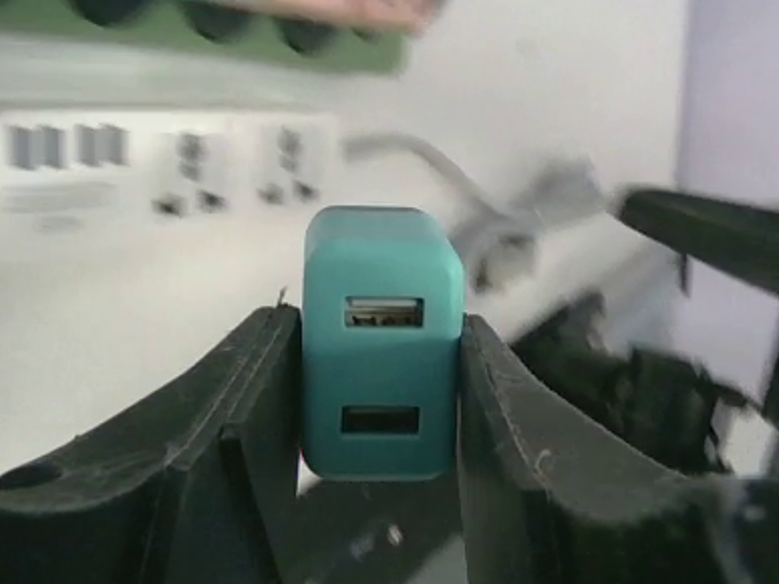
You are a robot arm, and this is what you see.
**Which direction in the image should the white USB socket block at (x=41, y=180) move to be in line with the gripper? Say right or left.**
right

**If the white USB socket block at (x=41, y=180) were picked up and set down at the teal plug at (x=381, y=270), which way would it have moved across the image: left or right?**
right

**Would the fingertips end up beyond the white USB socket block at (x=41, y=180) if the gripper moved forward exactly 0.04 meters?**
no

**Imagine the robot picked up the teal plug and placed it at the white USB socket block at (x=41, y=180). Would it have moved the object closer to the camera or farther from the camera?**
farther

**Relative to the white USB socket block at (x=41, y=180), is the teal plug up or down in the image?**
down

